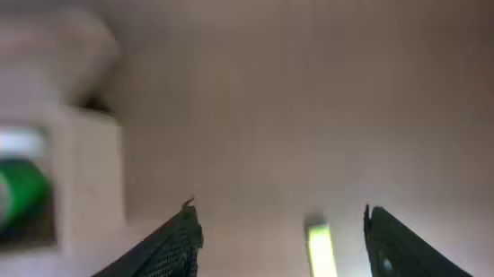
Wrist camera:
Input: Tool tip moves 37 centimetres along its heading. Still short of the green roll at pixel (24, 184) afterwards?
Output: no
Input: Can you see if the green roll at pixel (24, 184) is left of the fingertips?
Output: yes
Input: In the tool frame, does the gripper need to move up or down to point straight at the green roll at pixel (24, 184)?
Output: down
